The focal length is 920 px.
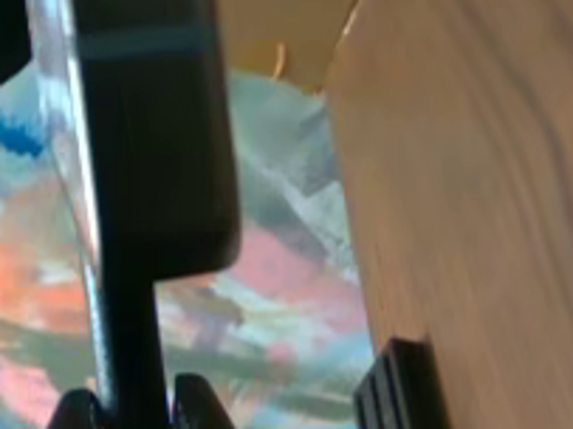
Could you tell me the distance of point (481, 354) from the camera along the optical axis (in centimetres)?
51.1

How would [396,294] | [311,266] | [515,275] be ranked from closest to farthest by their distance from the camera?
[515,275] < [396,294] < [311,266]

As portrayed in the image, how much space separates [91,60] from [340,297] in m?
1.035

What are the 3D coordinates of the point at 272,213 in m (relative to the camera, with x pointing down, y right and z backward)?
(-0.003, -0.019, -0.997)

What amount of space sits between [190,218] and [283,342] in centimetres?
107.8

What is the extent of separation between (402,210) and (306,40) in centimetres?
26.9

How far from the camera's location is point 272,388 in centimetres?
119.4

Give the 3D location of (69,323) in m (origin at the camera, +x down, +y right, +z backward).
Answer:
(0.132, -0.264, -1.100)

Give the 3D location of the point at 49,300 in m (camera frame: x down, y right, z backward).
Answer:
(0.103, -0.281, -1.071)

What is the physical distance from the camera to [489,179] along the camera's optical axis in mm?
535

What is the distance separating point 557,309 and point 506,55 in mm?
161

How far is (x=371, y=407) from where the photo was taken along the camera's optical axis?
1.900 feet

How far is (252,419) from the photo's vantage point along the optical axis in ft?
4.056

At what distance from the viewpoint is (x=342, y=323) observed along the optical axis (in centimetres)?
111.9

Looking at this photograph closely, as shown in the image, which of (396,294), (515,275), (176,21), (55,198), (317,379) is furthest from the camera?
(317,379)

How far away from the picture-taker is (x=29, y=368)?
1.155 m

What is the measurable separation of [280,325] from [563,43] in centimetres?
67.9

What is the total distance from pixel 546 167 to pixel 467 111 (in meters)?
0.101

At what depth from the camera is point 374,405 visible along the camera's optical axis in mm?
574

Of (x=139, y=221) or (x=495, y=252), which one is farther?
(x=495, y=252)

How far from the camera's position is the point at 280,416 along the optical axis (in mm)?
1233

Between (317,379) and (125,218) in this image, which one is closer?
(125,218)
